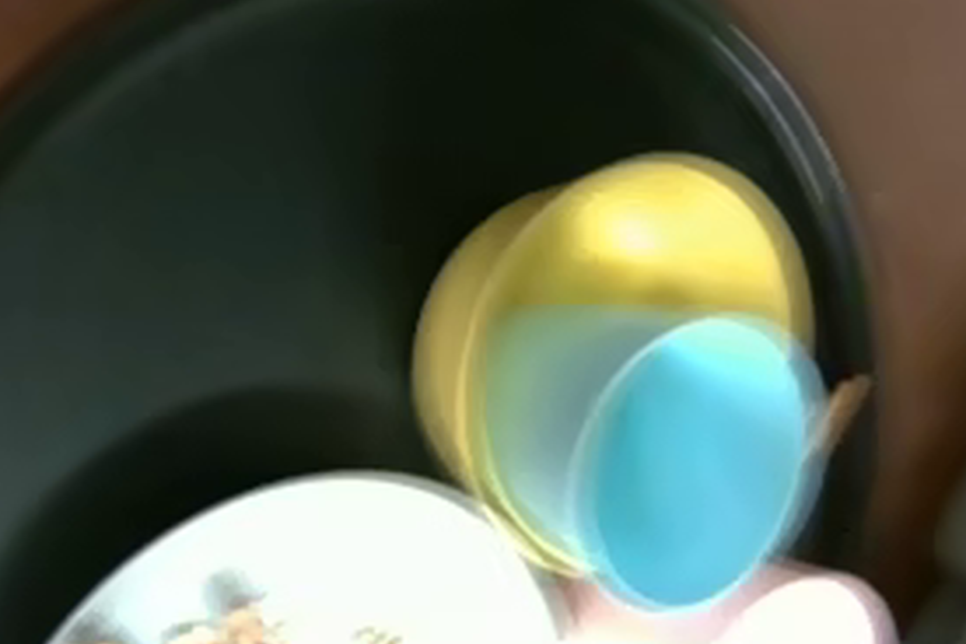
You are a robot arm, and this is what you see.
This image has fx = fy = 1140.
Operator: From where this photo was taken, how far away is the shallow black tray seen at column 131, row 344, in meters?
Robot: 0.300m
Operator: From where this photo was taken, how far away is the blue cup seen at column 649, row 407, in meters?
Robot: 0.303m
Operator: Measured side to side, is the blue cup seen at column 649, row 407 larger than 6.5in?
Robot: No
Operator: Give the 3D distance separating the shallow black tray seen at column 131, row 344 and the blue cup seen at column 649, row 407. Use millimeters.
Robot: 138mm
